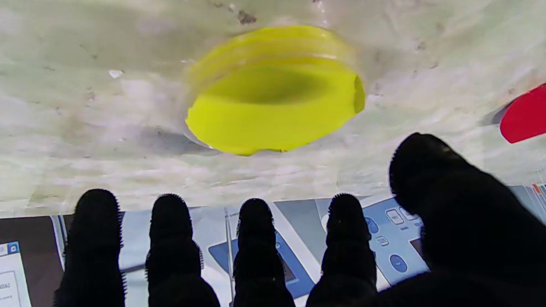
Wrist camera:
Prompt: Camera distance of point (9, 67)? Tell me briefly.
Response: Point (9, 67) sits about 10.4 cm away.

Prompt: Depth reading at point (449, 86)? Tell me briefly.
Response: 18.0 cm or so.

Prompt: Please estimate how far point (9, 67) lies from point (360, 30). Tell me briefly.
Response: Somewhere around 13.4 cm.

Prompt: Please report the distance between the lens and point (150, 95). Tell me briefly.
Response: Depth: 13.6 cm.

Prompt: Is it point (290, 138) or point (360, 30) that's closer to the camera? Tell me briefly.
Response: I'd say point (360, 30).

